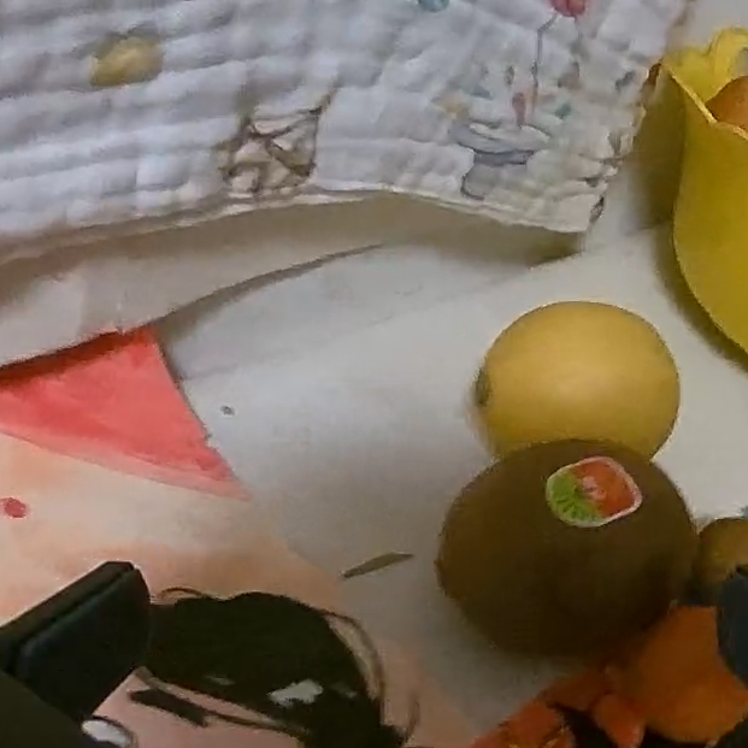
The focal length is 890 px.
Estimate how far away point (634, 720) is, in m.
0.20
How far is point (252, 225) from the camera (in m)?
0.25
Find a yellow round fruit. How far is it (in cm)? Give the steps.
Pixel: (576, 370)
Edges: (478, 378), (678, 379)
Span in the image = sqrt((678 - 478)^2 + (379 - 378)^2) = 200 px
Physical span ≈ 5.9 cm
Depth = focal length * physical span / span in the image = 890 * 5.9 / 200 = 26.3 cm
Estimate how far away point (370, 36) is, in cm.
22.3
